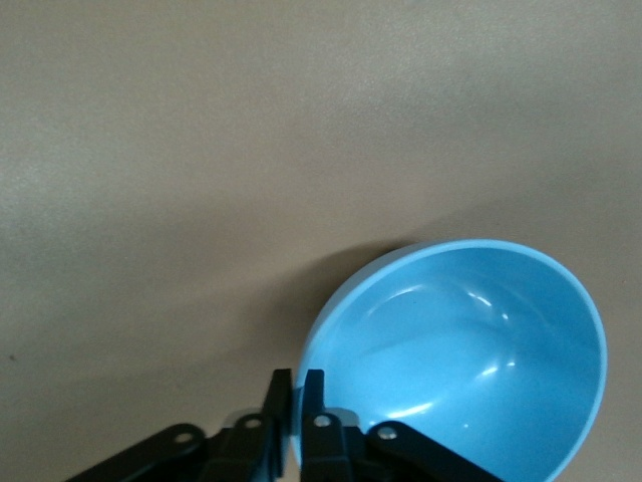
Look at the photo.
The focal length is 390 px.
Find a blue bowl. Give the pixel, then the depth in millimeters. 461,352, 198 mm
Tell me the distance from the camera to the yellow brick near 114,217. The camera can't see the yellow brick from here.
